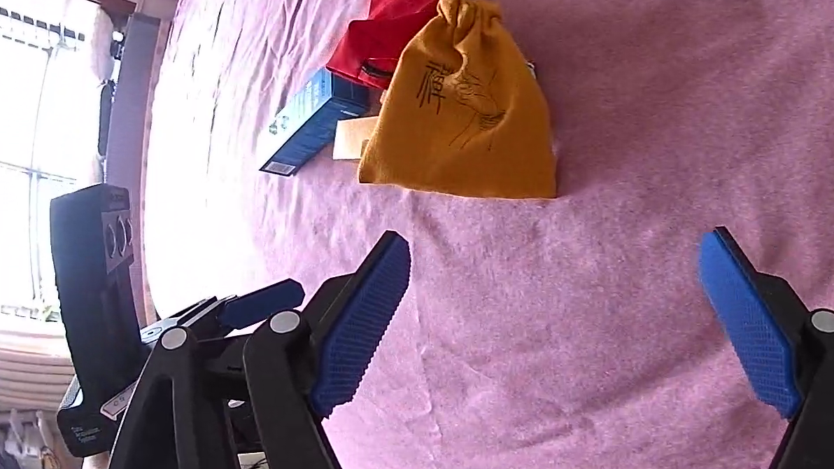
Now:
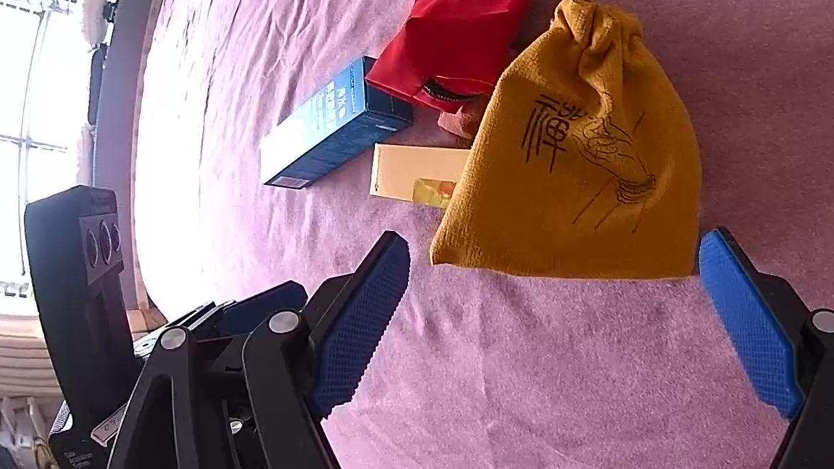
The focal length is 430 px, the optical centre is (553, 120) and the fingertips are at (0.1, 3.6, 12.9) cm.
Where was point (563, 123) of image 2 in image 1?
[441, 78]
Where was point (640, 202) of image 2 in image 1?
[492, 128]
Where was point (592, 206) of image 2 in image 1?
[463, 134]
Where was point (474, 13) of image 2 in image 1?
[398, 16]
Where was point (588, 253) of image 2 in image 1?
[465, 171]
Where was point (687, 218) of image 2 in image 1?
[538, 145]
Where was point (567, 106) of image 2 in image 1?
[446, 67]
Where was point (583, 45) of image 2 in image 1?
[453, 25]
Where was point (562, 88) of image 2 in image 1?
[441, 55]
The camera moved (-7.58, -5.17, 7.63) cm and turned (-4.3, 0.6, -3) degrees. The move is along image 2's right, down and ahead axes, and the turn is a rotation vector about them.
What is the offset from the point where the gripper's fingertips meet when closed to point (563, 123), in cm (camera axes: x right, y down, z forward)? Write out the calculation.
Match in image 1: (441, 78)
Lens distortion: small
With the camera's turn undone = (441, 78) rotated by (4.3, -0.6, 3) degrees = (438, 39)
Disparity in x = 438 - 563 = -125 px
Pixels from centre = 438 - 553 = -115 px
Depth = (focal length * move right - pixels from centre * move ahead) / disparity = (430 * (-7.58) - (-115) * 7.63) / (-125) = (-3259.4 - (-877.45)) / (-125) = -2381.95 / (-125) = 19.1 cm
Right of the camera = (x - centre x) * depth / focal length = (563 - 553) * 19.1 / 430 = 0.4 cm
Down from the camera = (y - centre y) * depth / focal length = (123 - 120) * 19.1 / 430 = 0.1 cm
From the fingertips = (right, down, depth) - fingertips = (0.4, 0.1, 19.1) - (0.1, 3.6, 12.9) = (0.3, -3.5, 6.2) cm
Between the fingers? no
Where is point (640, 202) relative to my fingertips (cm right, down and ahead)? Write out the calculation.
Match in image 1: (492, 128)
Lens distortion: small
With the camera's turn undone = (492, 128) rotated by (4.3, -0.6, 3) degrees = (488, 92)
Disparity in x = 488 - 640 = -152 px
Pixels from centre = 488 - 553 = -65 px
Depth = (focal length * move right - pixels from centre * move ahead) / disparity = (430 * (-7.58) - (-65) * 7.63) / (-152) = (-3259.4 - (-495.95)) / (-152) = -2763.45 / (-152) = 18.2 cm
Right of the camera ≈ 3.8 cm
Down from the camera ≈ 3.6 cm
From the fingertips = (right, down, depth) - fingertips = (3.8, 3.6, 18.2) - (0.1, 3.6, 12.9) = (3.7, 0.0, 5.3) cm
Between the fingers? no
